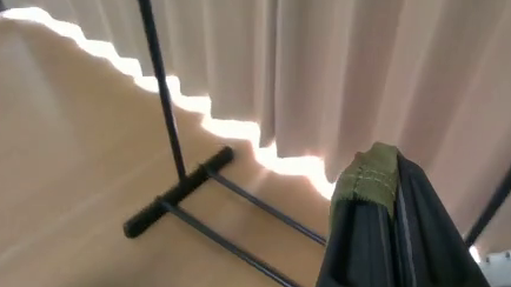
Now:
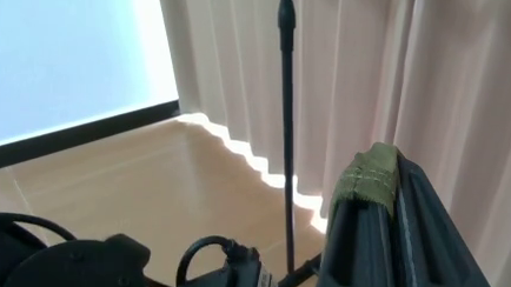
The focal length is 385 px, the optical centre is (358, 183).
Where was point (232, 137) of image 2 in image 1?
[88, 36]
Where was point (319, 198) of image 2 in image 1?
[206, 98]
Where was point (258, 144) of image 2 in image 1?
[123, 43]
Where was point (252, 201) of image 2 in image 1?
[126, 109]
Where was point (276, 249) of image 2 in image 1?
[163, 159]
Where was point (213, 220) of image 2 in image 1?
[80, 133]
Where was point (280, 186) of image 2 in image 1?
[157, 88]
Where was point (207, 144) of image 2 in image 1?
[55, 46]
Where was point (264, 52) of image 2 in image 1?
out of view
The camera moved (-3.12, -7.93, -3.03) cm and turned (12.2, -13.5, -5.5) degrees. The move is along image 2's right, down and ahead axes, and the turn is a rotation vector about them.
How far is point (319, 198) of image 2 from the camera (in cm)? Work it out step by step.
Match in image 1: (206, 98)
Lens distortion: small
Corrected for the turn = (206, 98) rotated by (-12.2, 13.5, 5.5) degrees = (310, 175)
Parallax in y = 175 − 198 = -23 px
Pixels from centre = 175 − 183 = -8 px
Depth = (focal length × move down − pixels from centre × move ahead) / parallax = (385 × (-7.93) − (-8) × (-3.03)) / (-23) = (-3053.05 − 24.24) / (-23) = -3077.29 / (-23) = 133.8 cm
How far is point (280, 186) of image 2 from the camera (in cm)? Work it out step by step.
Match in image 1: (157, 88)
Lens distortion: small
Corrected for the turn = (157, 88) rotated by (-12.2, 13.5, 5.5) degrees = (271, 164)
Parallax in y = 164 − 186 = -22 px
Pixels from centre = 164 − 183 = -19 px
Depth = (focal length × move down − pixels from centre × move ahead) / parallax = (385 × (-7.93) − (-19) × (-3.03)) / (-22) = (-3053.05 − 57.57) / (-22) = -3110.62 / (-22) = 141.4 cm
